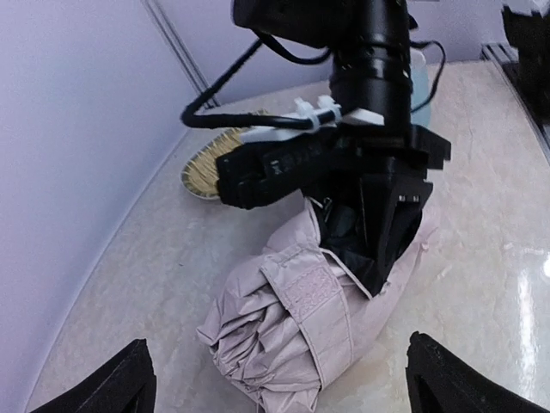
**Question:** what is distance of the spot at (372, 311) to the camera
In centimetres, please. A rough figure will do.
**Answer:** The depth is 18cm.

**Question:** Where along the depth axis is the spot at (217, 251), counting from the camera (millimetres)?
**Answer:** 393mm, roughly.

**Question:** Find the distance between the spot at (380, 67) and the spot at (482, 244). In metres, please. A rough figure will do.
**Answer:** Just about 0.20m.

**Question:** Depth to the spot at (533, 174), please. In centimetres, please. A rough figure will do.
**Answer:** It's 26cm away.

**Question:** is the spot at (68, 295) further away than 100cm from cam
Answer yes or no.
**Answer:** no

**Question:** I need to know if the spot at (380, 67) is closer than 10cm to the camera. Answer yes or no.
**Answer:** no

